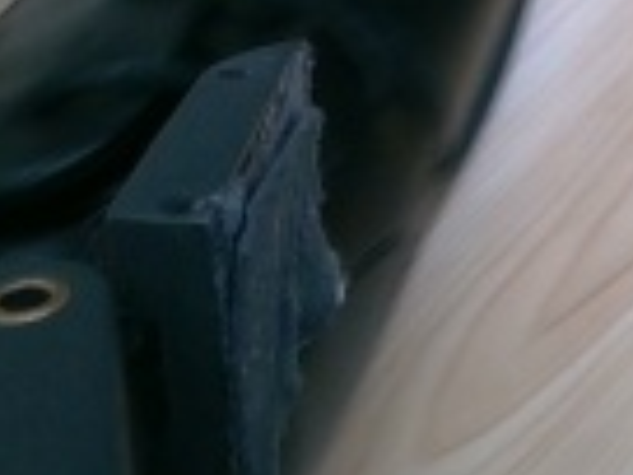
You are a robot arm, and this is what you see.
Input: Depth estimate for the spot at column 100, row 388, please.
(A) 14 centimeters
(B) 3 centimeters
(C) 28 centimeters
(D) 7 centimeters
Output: D
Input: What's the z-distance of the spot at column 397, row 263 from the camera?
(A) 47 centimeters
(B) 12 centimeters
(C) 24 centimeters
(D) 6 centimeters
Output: C
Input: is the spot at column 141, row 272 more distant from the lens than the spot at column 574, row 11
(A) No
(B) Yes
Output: A
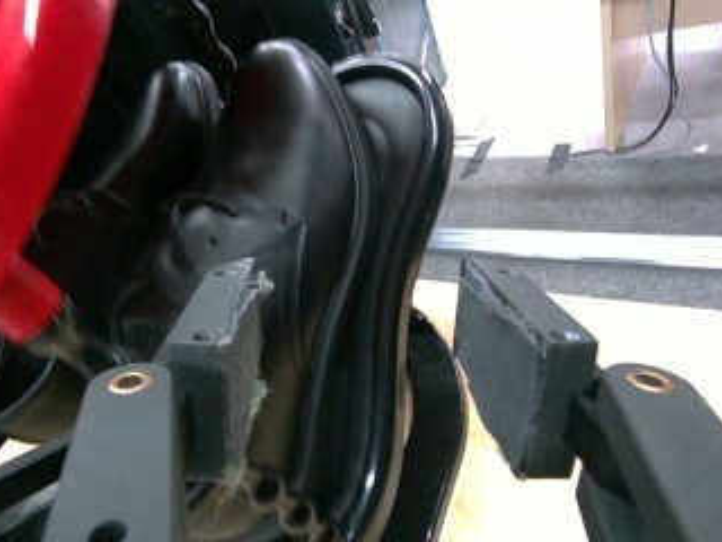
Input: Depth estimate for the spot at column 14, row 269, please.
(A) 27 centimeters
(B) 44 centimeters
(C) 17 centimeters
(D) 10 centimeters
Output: D
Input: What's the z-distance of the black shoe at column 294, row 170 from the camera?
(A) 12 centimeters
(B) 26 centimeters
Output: B
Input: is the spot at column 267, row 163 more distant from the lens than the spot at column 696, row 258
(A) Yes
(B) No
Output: B
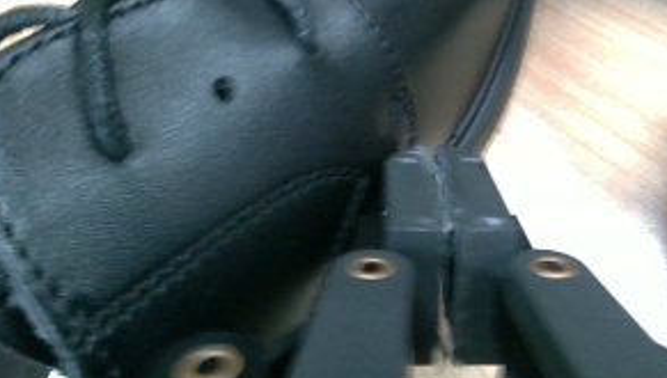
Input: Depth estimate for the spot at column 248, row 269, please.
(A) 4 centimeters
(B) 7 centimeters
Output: B
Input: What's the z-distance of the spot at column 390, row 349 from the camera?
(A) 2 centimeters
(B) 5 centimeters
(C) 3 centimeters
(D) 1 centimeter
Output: B
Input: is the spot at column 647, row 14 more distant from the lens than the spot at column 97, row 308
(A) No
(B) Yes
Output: B
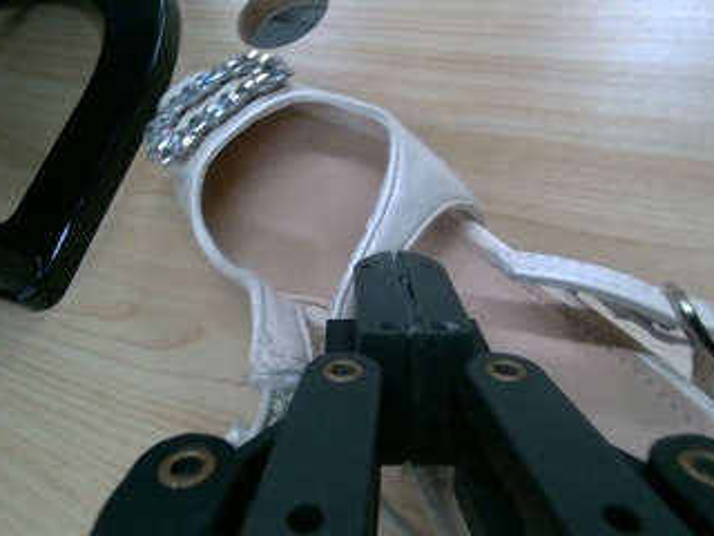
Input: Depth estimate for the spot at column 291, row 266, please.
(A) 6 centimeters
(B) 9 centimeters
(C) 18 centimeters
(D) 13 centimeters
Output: C
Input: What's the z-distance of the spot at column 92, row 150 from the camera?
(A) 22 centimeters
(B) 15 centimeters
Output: A
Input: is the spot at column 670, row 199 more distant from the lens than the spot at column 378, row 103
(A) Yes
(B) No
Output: B
